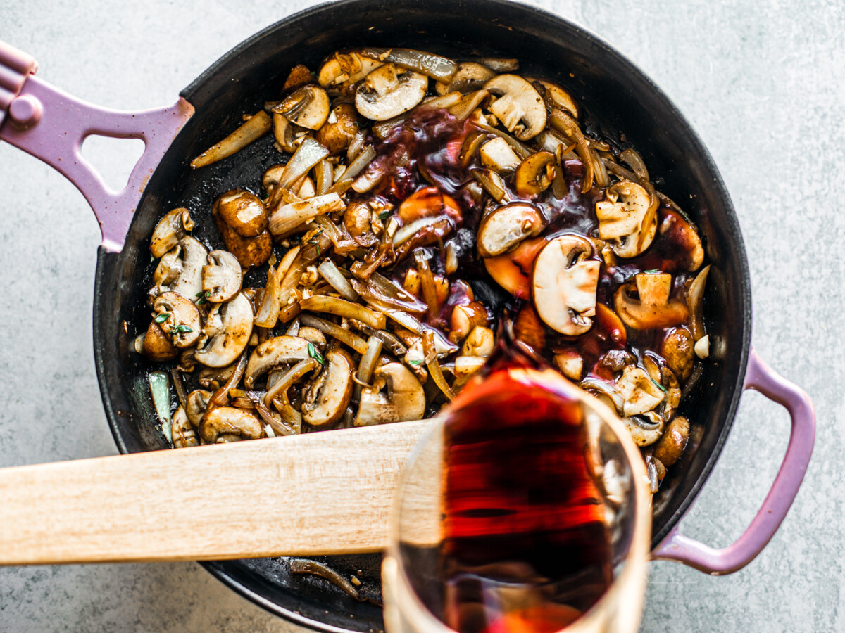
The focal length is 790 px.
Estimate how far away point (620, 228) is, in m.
0.352
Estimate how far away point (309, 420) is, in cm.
34.9
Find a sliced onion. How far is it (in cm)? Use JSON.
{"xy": [415, 62], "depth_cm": 36.2}
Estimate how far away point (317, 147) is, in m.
0.359
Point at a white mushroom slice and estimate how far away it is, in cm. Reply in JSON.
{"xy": [566, 284], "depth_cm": 34.5}
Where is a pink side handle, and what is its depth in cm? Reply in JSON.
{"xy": [777, 491], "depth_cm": 32.0}
